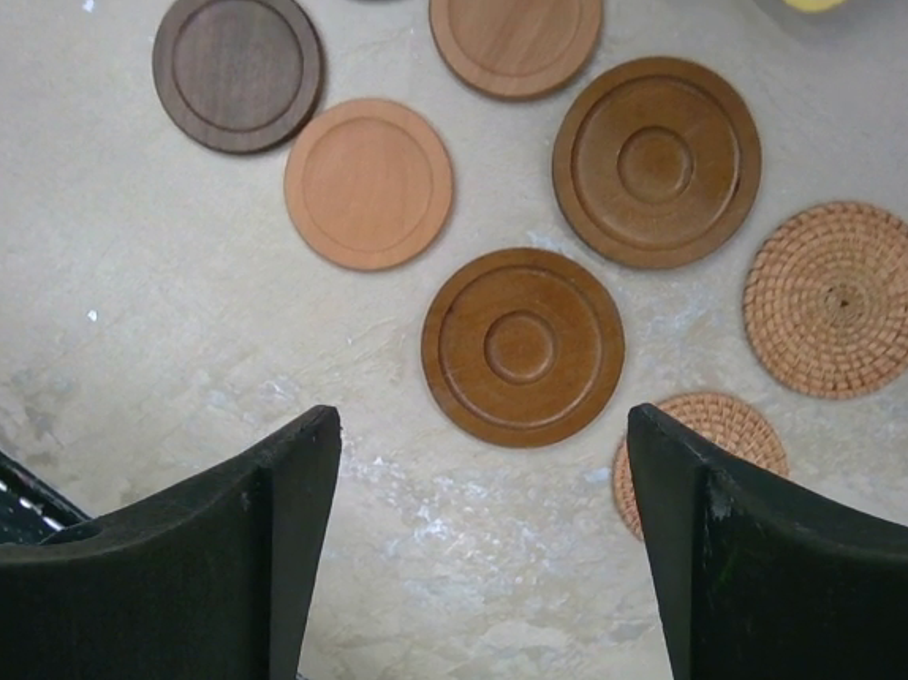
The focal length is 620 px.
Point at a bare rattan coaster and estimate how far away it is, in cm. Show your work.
Location: (842, 287)
Edges: (796, 390), (885, 212)
Size in pixels = √((885 - 796)² + (390 - 212)²) = 199 px
Real size ≈ 10.8 cm
Distance from the camera = focal length · real size / size in pixels = 620 · 10.8 / 199 = 33.6 cm
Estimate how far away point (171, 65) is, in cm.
32.3
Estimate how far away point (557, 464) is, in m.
0.35
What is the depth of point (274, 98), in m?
0.33
